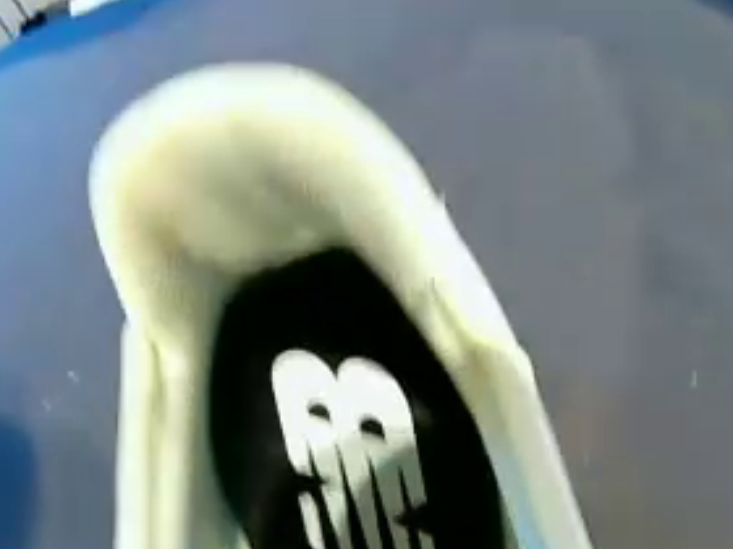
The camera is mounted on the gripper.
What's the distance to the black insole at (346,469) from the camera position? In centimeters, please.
11.1 centimeters
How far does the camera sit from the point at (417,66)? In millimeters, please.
247 millimeters
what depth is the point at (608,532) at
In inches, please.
5.4 inches
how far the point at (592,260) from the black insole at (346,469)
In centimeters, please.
11.9 centimeters
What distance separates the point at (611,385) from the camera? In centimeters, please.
15.9 centimeters
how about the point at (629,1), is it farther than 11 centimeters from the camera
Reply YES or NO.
YES
